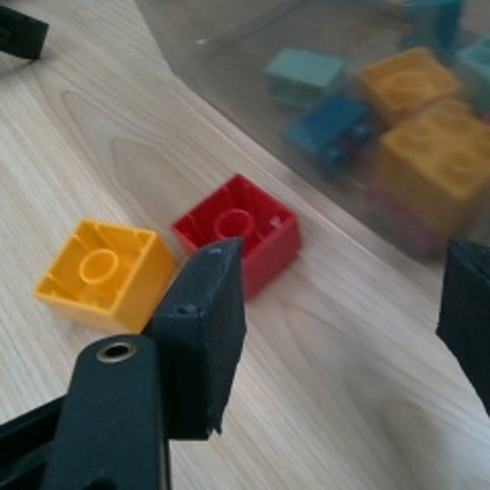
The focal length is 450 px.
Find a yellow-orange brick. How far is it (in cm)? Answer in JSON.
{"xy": [105, 280], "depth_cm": 14.2}
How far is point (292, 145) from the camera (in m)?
0.176
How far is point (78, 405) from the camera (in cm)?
5.6
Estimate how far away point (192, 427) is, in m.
0.072
